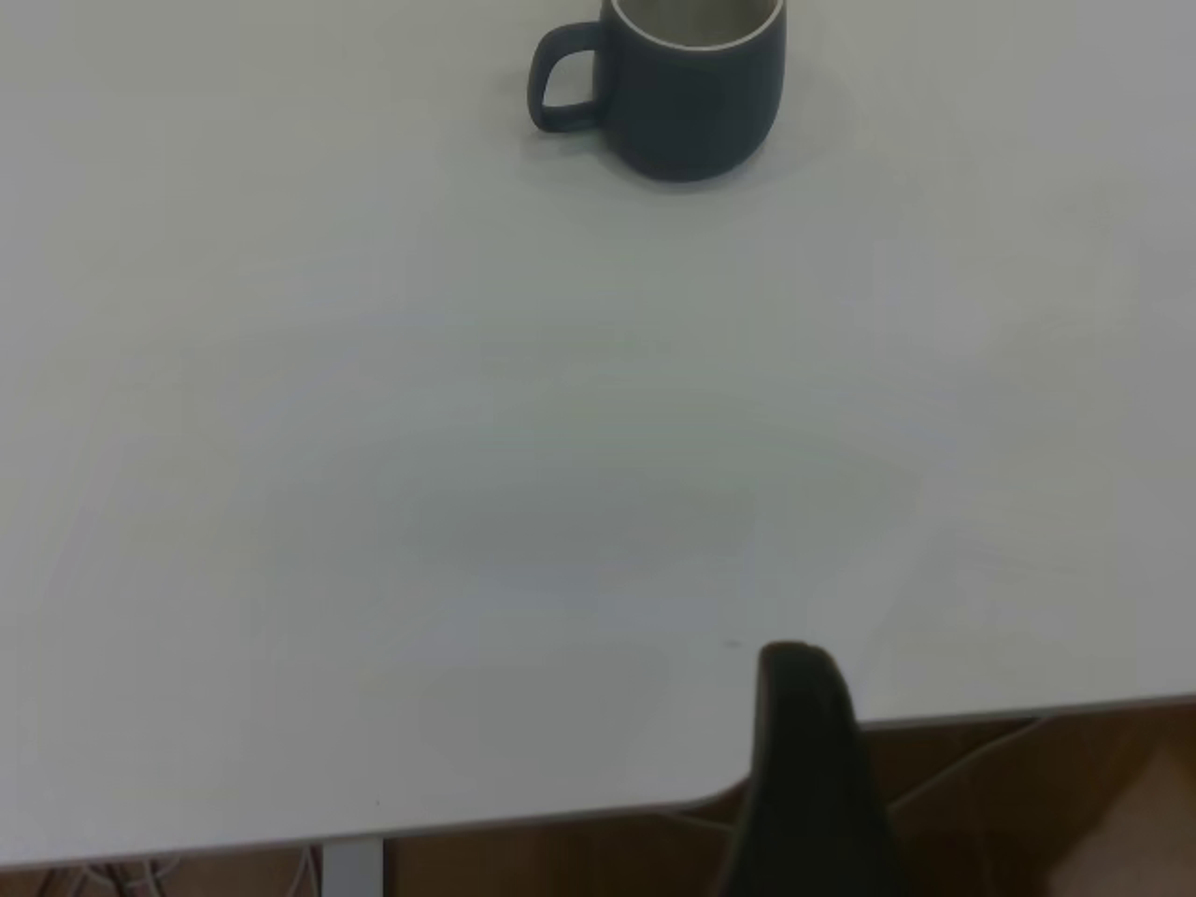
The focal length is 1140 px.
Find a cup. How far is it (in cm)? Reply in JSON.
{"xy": [686, 70], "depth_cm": 50.6}
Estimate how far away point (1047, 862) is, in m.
1.267
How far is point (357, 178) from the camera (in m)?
0.567
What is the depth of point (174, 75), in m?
0.591
